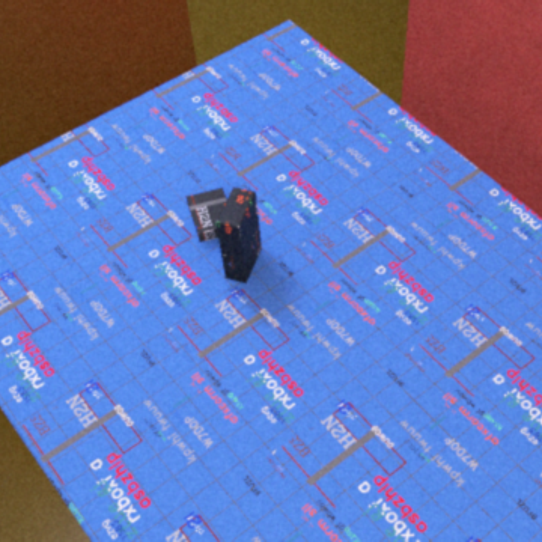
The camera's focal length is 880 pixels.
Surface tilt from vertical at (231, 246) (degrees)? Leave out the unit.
0
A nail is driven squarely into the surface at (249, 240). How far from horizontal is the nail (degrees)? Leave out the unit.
0
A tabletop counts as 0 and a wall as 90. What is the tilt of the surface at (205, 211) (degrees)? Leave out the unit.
0
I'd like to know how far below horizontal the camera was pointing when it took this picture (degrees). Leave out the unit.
53
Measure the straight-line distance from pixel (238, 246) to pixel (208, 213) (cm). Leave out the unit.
10
